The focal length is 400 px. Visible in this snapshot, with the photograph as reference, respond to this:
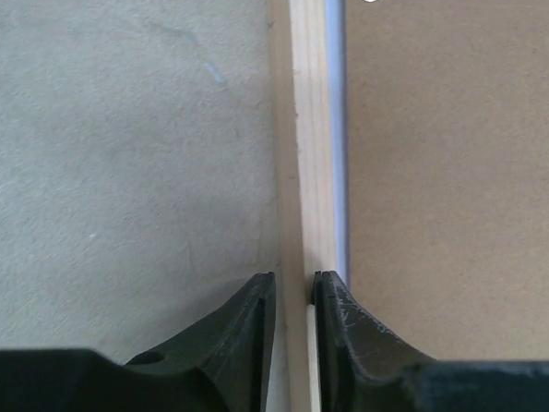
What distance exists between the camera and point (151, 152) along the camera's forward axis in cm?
14.4

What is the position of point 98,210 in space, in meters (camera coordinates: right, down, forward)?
(-0.058, 0.001, 0.139)

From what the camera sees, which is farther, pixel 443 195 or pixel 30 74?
pixel 443 195

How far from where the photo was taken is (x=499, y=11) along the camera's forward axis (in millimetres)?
191

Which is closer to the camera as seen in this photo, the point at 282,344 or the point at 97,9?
the point at 97,9

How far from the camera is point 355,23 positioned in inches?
6.57

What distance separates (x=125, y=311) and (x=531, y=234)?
212 mm

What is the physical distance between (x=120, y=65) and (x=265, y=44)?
0.176ft

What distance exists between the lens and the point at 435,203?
0.608ft

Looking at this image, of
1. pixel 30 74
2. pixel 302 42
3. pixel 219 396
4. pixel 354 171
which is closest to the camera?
pixel 219 396

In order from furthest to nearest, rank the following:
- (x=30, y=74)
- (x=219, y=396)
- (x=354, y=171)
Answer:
(x=354, y=171) > (x=30, y=74) > (x=219, y=396)

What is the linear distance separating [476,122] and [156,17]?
152mm

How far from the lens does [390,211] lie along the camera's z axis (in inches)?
6.99

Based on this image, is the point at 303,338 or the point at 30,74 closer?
the point at 30,74

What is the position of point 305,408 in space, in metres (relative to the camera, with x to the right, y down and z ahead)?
(0.013, 0.083, 0.159)

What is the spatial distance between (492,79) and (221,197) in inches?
5.87

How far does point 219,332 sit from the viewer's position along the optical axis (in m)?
0.089

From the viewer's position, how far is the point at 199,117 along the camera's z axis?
0.149m

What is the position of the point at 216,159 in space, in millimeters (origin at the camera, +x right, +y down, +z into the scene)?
(-21, -17, 153)

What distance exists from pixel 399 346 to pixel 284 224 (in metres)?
0.089

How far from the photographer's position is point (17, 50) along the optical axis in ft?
0.420

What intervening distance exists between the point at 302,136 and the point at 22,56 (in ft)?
0.298

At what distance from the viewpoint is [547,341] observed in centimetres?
22.1
